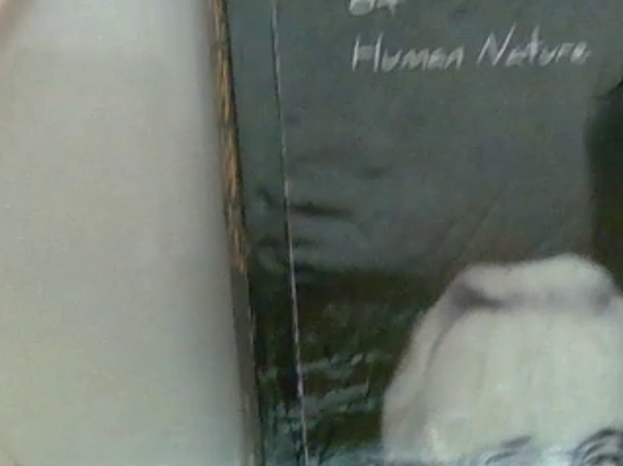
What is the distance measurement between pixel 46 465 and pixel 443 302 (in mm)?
68

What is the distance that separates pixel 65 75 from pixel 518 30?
0.070m

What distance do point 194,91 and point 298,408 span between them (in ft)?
0.173

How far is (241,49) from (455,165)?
0.038 meters

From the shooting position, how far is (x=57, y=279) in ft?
0.396

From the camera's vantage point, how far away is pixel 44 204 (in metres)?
0.119

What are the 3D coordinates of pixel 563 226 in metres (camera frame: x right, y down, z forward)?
(0.043, -0.001, 0.130)

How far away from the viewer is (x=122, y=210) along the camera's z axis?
122mm

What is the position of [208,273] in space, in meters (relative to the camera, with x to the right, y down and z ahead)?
(-0.016, 0.007, 0.127)

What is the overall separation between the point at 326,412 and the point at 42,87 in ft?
0.217

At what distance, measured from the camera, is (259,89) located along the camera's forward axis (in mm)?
114

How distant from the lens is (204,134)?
0.405 ft

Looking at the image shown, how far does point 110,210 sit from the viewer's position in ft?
0.398

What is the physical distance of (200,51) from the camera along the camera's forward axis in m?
0.121

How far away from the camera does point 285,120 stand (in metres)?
0.115

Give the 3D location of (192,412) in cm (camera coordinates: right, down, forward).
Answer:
(-1.9, 3.0, 13.0)

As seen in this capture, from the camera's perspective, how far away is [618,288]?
0.442ft

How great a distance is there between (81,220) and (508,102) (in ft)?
0.229
